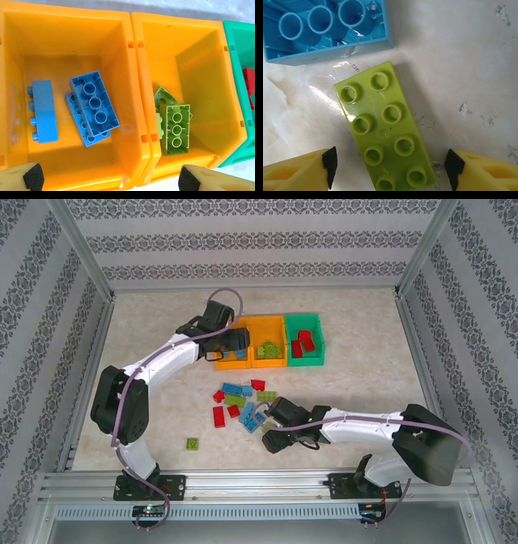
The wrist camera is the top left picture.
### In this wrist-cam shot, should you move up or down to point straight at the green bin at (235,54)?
up

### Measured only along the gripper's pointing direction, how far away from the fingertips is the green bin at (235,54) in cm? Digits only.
14.5

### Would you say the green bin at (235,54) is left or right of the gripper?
right

